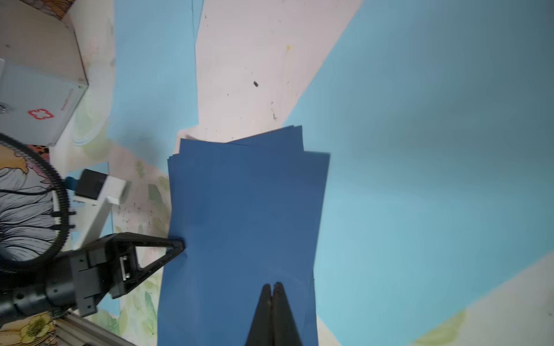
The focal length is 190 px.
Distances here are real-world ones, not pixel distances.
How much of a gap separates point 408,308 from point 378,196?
0.094m

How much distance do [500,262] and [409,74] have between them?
15.0 centimetres

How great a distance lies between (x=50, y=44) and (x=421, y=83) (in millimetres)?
648

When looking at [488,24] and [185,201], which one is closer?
[488,24]

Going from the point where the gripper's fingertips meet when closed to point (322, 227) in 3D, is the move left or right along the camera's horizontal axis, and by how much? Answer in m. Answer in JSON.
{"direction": "right", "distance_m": 0.052}

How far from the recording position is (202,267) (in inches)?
11.35

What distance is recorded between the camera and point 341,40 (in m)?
0.189

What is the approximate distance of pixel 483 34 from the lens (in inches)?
5.63

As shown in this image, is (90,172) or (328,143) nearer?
(328,143)

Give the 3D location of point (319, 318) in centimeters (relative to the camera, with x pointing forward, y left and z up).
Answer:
(20.6, -5.1, -13.7)

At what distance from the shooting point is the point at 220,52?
261 mm

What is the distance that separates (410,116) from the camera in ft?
0.541

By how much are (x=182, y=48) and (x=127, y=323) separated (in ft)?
1.645

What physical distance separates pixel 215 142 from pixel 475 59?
264 mm

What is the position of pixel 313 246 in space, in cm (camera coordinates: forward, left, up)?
(20.8, -4.4, -6.6)

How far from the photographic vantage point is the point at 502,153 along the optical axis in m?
0.140

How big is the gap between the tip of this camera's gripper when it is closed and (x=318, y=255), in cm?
12.2

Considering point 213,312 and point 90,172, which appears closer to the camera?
point 90,172

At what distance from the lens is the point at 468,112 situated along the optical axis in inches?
5.81

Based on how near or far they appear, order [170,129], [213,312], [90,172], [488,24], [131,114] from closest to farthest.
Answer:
[488,24] → [90,172] → [213,312] → [170,129] → [131,114]

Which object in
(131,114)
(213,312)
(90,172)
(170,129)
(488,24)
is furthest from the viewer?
(131,114)

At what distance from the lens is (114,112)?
0.397 meters

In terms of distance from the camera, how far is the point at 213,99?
269 millimetres

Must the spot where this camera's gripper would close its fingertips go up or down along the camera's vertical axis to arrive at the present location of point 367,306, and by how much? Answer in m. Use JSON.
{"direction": "down", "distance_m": 0.061}

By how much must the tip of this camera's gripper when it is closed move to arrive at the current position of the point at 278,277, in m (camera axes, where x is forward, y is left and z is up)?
(0.133, -0.007, -0.055)

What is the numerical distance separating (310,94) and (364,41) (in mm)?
63

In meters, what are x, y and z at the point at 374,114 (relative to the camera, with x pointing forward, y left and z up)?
(0.177, -0.094, 0.057)
